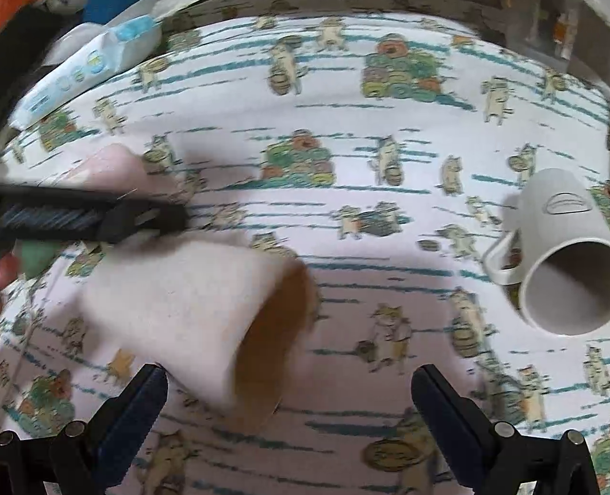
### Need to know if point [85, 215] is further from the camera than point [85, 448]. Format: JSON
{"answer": true}

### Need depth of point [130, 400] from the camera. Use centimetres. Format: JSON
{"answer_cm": 7.3}

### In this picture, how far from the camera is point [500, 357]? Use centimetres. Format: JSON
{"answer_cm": 13.8}

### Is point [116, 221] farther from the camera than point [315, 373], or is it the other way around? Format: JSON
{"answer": "point [315, 373]"}

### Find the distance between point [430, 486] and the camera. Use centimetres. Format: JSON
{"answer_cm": 9.3}

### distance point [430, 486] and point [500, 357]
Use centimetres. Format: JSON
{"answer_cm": 8.6}

